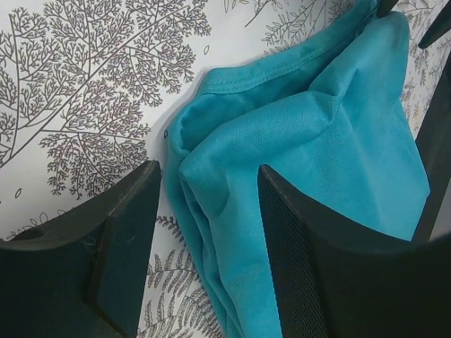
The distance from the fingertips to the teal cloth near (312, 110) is 6.6 cm.
